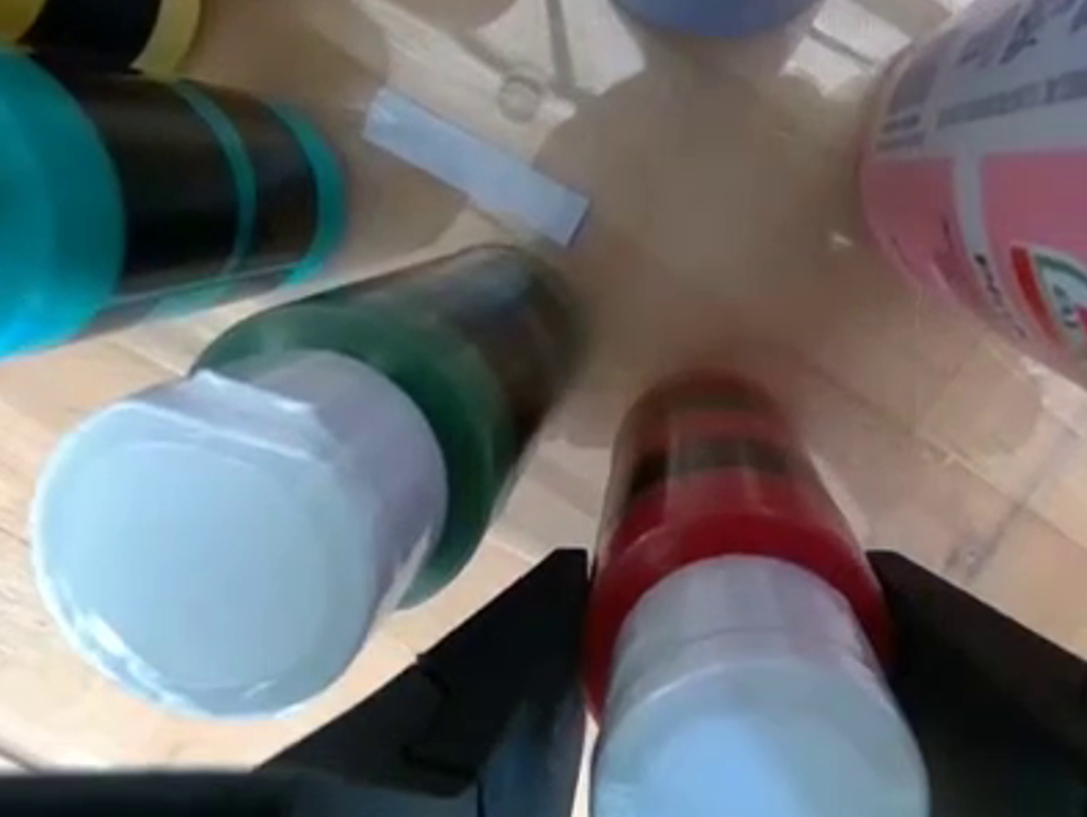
How wide should I open the fingers to get around the white cap at x=241, y=503 in centimetres?
Answer: 2
What's the depth to the white cap at x=241, y=503 in centimetres?
Answer: 6
